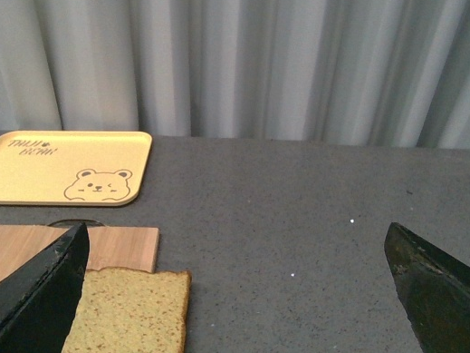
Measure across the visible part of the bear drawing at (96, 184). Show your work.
Real span ≈ 9.4 cm
Edges: (72, 184), (128, 186)
Span in pixels = sqrt((128 - 72)^2 + (186 - 184)^2) = 56 px
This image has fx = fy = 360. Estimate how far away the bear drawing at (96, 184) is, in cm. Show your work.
Depth = focal length * real span / span in pixels = 360 * 9.4 / 56 = 60.4 cm
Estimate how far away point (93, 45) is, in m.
0.64
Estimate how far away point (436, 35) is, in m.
0.62
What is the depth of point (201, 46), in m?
0.68
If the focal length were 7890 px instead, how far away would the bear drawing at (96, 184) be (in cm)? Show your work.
Depth = focal length * real span / span in pixels = 7890 * 9.4 / 56 = 1324.4 cm
